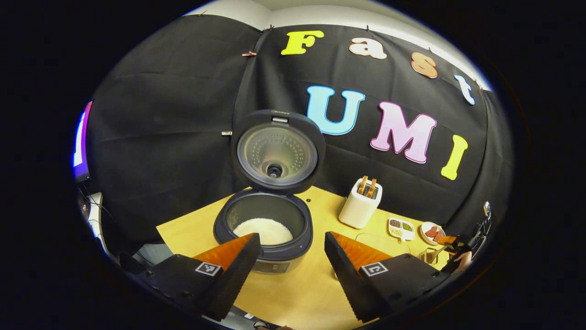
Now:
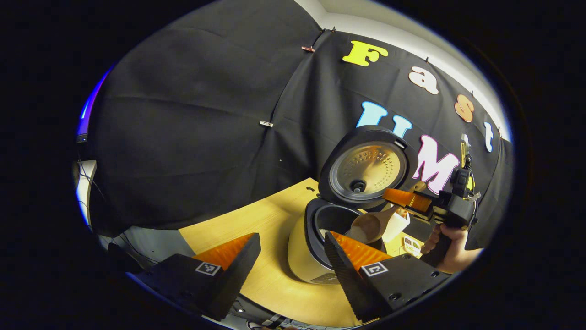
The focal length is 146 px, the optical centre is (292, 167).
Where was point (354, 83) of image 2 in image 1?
[296, 73]
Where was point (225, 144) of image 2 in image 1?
[196, 159]
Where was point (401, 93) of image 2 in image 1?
[345, 67]
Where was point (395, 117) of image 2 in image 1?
[344, 93]
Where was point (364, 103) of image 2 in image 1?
[309, 89]
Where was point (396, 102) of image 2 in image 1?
[342, 78]
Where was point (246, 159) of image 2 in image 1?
[219, 168]
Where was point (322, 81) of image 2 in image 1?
[266, 81]
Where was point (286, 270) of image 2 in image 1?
hidden
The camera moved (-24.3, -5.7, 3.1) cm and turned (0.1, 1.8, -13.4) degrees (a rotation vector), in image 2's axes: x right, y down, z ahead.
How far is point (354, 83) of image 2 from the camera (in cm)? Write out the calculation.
In image 1: (296, 73)
Lens distortion: too large to triangulate
Estimated depth ≈ 74.7 cm
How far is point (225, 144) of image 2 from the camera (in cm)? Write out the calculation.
In image 1: (196, 159)
Lens distortion: too large to triangulate
Estimated depth ≈ 73.4 cm
